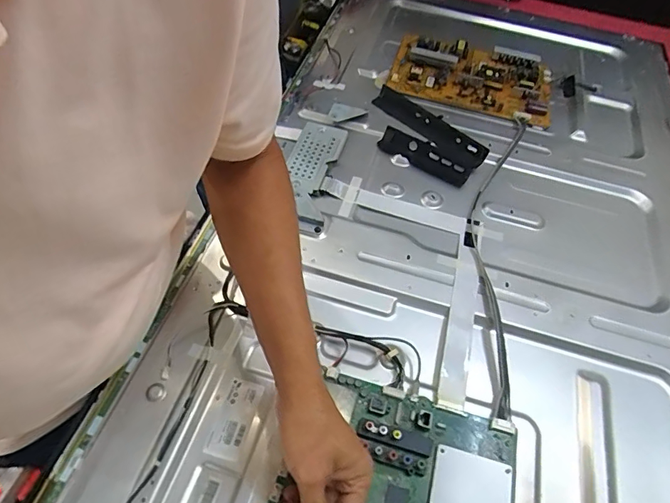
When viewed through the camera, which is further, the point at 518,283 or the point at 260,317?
the point at 518,283

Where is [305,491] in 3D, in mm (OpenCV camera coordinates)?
(-23, 183, 335)

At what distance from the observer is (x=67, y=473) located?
40.9 cm

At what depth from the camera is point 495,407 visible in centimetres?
47.2

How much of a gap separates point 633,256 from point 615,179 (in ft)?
0.496

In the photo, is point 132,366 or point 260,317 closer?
point 260,317

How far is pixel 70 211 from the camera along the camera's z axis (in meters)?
0.233

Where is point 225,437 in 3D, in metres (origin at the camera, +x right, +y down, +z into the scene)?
(-0.109, 0.185, 0.437)

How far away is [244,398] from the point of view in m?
0.461

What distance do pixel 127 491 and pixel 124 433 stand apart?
52 millimetres

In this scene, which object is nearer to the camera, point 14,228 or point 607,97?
point 14,228

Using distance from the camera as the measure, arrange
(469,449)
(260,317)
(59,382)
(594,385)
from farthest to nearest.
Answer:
(594,385) → (469,449) → (260,317) → (59,382)

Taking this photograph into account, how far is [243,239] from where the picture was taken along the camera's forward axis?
386mm

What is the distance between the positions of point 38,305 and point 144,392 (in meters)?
0.215

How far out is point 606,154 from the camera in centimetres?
70.8

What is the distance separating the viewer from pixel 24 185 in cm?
21.0

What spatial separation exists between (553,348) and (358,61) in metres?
0.586

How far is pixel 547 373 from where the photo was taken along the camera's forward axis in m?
0.502

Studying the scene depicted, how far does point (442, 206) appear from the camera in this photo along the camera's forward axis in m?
0.634

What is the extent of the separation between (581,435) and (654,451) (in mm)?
79

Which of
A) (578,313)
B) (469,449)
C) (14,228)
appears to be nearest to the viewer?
(14,228)

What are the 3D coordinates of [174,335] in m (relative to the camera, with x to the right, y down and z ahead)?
(-0.178, 0.093, 0.490)

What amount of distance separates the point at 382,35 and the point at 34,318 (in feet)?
2.694
